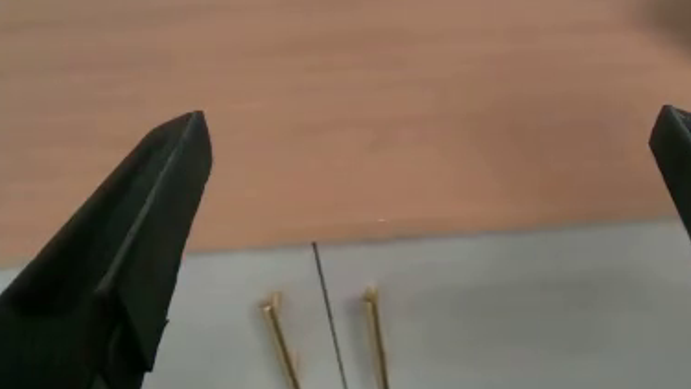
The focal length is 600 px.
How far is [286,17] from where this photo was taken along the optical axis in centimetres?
66.5

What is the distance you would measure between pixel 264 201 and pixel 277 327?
11.2 centimetres

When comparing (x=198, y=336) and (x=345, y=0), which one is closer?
(x=198, y=336)

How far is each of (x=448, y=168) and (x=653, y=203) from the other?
0.14 m

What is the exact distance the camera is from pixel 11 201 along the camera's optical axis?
46.9 cm

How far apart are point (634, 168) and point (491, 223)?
11.8 centimetres

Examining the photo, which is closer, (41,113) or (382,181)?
(382,181)

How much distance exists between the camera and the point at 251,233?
418 millimetres

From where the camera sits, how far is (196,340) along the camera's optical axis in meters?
0.53

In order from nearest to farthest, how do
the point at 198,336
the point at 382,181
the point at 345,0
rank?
the point at 382,181 → the point at 198,336 → the point at 345,0

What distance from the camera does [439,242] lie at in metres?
0.43

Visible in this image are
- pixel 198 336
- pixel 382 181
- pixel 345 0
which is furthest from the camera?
pixel 345 0

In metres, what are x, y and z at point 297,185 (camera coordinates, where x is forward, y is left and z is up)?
(0.446, 0.035, 0.007)

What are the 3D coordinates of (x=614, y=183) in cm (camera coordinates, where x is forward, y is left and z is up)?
(41.2, -19.1, 0.8)

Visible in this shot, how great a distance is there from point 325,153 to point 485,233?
139mm

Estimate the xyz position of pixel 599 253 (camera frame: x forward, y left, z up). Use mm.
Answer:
(442, -192, -45)

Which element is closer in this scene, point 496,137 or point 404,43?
point 496,137

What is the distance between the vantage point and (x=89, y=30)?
0.69 meters

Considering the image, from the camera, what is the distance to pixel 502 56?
555mm

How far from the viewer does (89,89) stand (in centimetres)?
58.4

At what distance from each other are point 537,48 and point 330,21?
22.4 cm

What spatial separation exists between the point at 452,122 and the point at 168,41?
1.098 ft

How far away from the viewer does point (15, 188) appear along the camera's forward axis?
0.48 meters
